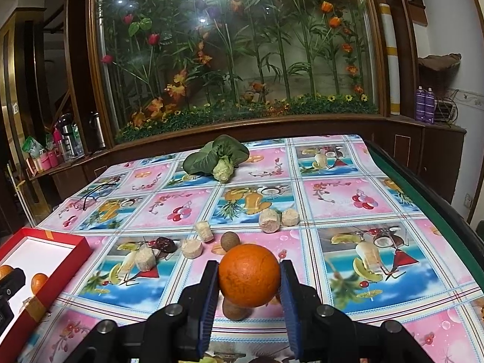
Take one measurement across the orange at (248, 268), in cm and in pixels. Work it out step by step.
Actual size ≈ 3.1 cm
Endpoints: (247, 243), (251, 307)
Size in the image = √((251 − 247)² + (307 − 243)²) = 64 px
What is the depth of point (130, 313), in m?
0.192
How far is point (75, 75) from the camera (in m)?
1.100
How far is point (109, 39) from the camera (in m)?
1.029
